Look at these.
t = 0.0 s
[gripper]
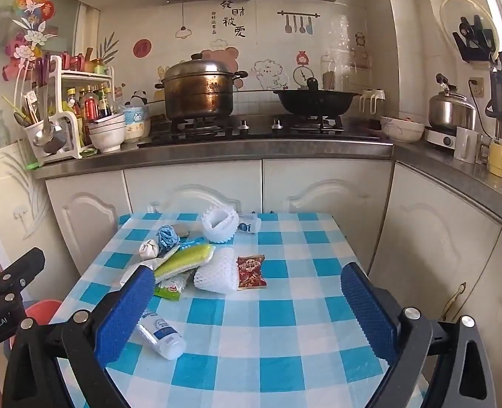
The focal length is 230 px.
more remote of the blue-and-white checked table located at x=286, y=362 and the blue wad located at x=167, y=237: The blue wad
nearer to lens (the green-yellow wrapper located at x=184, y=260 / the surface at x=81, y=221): The green-yellow wrapper located at x=184, y=260
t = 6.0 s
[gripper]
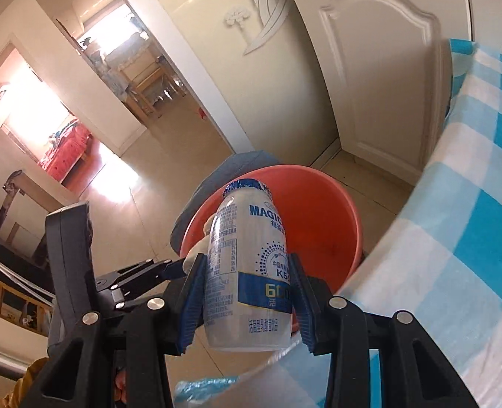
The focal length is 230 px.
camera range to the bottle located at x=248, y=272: 9.3 centimetres
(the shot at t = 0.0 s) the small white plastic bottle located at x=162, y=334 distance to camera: 24.3 centimetres
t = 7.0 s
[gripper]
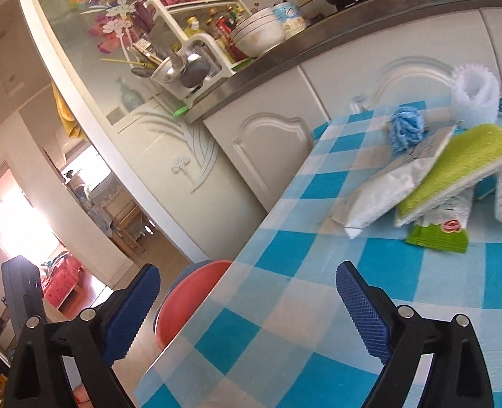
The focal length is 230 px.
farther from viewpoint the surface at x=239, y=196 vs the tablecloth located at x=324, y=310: The surface at x=239, y=196
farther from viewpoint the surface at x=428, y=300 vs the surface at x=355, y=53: The surface at x=355, y=53
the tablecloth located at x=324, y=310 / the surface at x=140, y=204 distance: 61.6 centimetres
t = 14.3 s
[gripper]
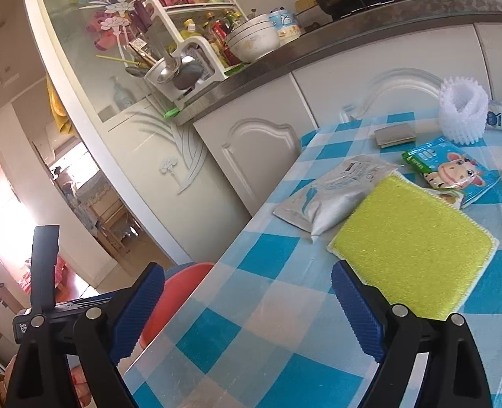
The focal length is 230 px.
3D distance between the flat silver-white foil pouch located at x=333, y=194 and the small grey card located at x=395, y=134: 17.1 centimetres
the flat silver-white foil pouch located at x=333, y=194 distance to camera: 23.4 centimetres
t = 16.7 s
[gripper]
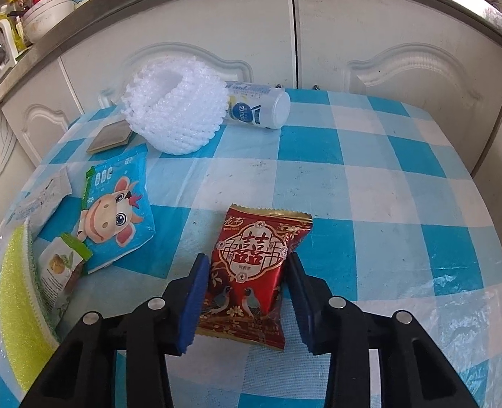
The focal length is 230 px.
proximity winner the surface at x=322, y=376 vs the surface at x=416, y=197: The surface at x=322, y=376
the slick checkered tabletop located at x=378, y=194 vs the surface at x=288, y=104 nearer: The slick checkered tabletop located at x=378, y=194
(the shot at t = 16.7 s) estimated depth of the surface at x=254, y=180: 17.6 centimetres
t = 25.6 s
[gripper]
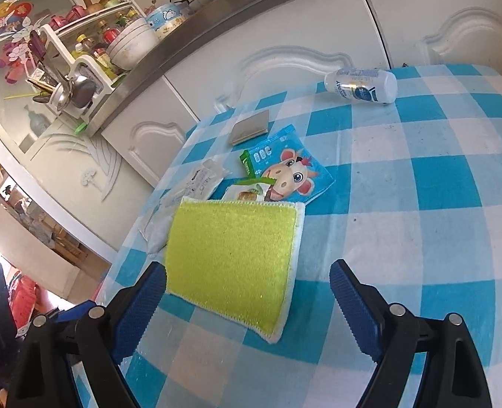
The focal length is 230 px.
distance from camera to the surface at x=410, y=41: 21.6 centimetres
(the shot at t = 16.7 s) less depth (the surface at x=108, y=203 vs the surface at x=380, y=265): The surface at x=380, y=265
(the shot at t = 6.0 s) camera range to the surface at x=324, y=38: 42.6 centimetres
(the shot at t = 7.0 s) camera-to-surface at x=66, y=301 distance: 274.8 centimetres
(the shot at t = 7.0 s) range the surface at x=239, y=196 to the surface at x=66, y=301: 405.5 centimetres
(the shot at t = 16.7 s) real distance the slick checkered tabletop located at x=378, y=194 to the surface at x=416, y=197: 3.6 centimetres
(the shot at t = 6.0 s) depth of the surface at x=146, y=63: 177.7 centimetres
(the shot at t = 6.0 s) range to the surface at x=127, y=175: 178.1 centimetres
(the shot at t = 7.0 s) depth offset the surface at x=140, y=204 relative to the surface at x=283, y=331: 46.6 centimetres
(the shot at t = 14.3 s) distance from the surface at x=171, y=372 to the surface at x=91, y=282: 265.1 centimetres
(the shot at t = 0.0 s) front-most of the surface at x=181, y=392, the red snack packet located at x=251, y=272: The surface at x=181, y=392
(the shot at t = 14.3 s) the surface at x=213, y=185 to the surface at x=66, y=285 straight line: 361.2 centimetres
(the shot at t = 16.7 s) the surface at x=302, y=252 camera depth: 13.4 centimetres
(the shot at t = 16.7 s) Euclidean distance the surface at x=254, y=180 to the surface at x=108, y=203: 11.6 centimetres
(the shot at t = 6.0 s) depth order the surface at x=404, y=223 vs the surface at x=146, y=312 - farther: The surface at x=404, y=223
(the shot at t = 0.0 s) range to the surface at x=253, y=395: 20.5 centimetres
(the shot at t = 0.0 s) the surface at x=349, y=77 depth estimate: 96.0 centimetres
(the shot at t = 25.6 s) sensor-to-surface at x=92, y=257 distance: 197.5 centimetres
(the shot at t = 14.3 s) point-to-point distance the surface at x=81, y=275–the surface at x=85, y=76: 235.1 centimetres
